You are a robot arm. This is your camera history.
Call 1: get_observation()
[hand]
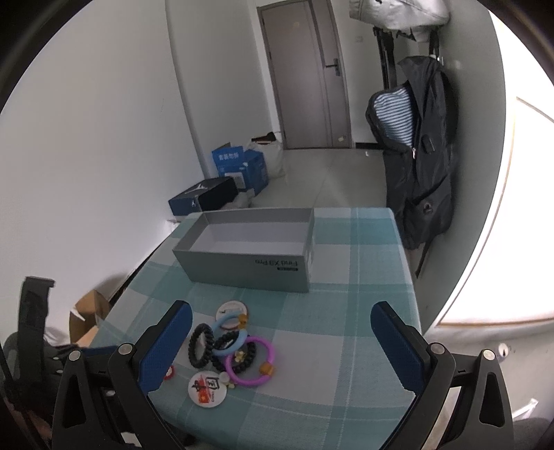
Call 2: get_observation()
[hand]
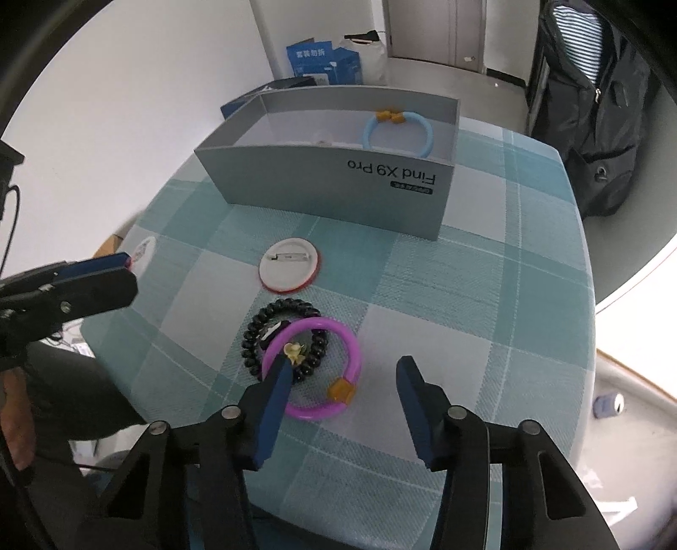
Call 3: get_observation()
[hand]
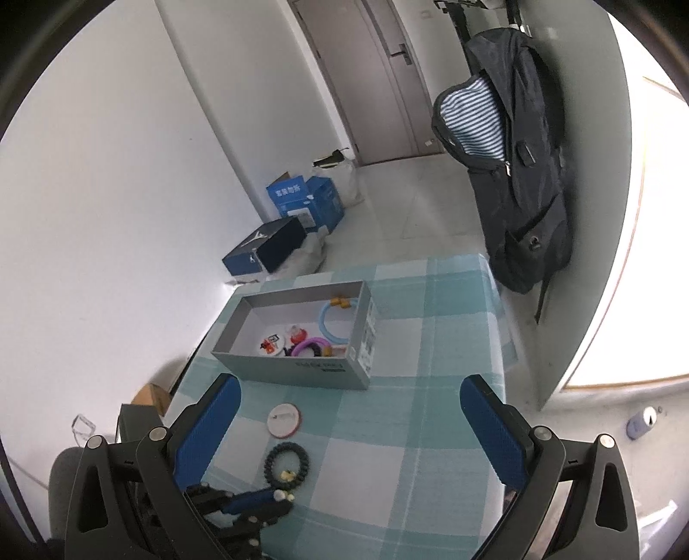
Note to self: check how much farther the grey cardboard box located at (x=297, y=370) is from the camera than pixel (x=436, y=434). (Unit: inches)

2.1 inches

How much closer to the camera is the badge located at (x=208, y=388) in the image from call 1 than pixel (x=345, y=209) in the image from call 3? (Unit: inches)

59.6 inches

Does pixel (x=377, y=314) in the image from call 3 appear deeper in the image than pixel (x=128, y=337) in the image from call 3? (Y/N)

N

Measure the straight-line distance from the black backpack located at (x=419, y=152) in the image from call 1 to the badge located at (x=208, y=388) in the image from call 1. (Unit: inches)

20.7 inches

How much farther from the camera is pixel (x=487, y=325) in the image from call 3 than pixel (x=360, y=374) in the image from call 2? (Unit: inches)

4.8 inches

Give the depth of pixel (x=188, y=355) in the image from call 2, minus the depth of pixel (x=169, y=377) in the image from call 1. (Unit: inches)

-1.2 inches

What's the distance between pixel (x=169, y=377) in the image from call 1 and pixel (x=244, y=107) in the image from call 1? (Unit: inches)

83.1 inches

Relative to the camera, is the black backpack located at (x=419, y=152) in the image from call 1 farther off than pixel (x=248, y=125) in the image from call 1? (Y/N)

N

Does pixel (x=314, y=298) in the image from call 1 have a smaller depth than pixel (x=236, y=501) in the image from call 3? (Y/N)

N

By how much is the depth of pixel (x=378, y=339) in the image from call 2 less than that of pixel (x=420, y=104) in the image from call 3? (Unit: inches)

64.3 inches

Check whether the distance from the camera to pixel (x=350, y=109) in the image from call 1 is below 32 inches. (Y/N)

N

